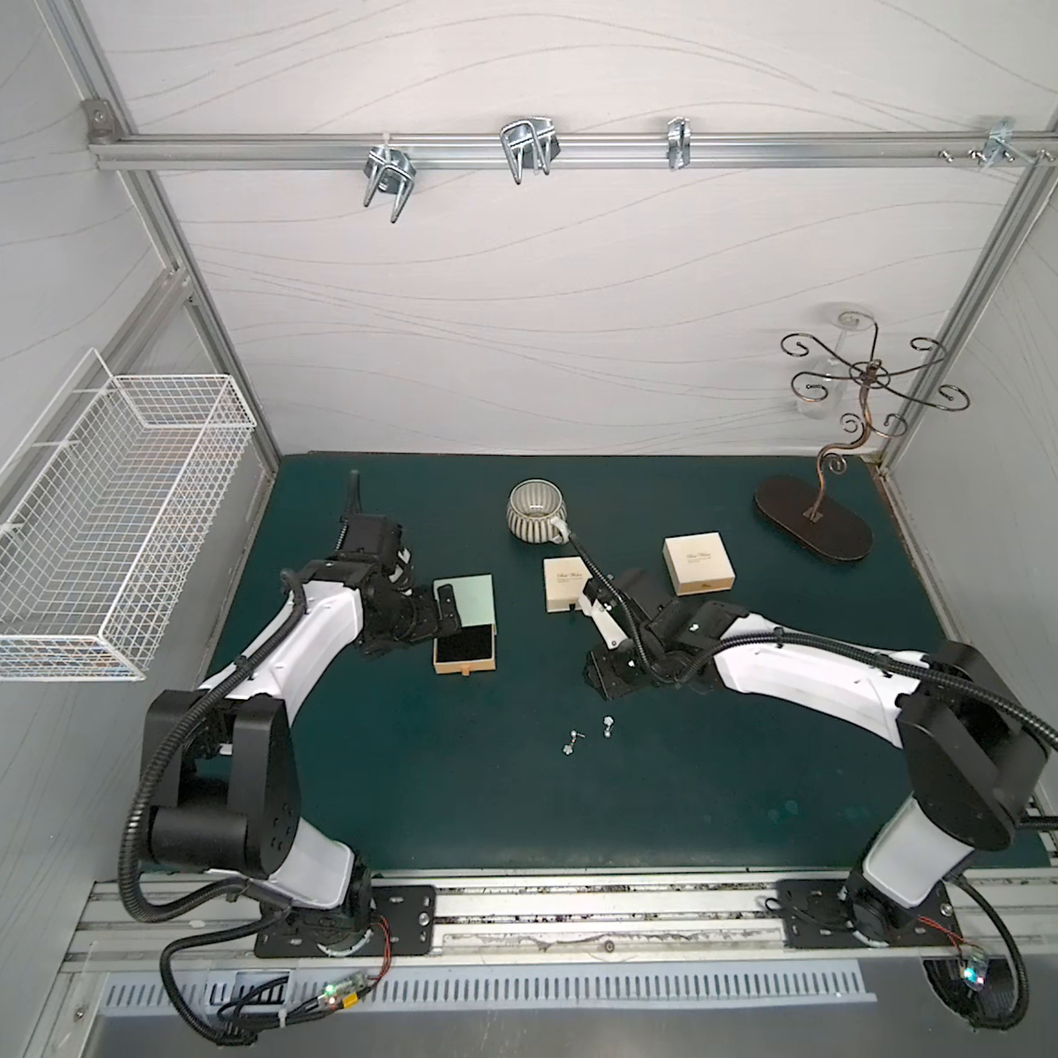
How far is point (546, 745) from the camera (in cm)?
88.0
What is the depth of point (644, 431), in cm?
122.4
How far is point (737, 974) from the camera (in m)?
0.721
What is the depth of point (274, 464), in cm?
124.2
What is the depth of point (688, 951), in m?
0.732
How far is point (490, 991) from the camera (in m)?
0.708
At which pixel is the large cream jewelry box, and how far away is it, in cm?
(697, 564), 104.7 cm
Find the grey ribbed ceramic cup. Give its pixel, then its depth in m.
(542, 517), 1.055 m
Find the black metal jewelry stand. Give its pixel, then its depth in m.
(796, 507), 1.136 m
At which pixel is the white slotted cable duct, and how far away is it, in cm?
(627, 987), 71.4 cm
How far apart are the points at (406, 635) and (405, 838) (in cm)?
27.2
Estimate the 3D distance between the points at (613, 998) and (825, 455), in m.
0.804
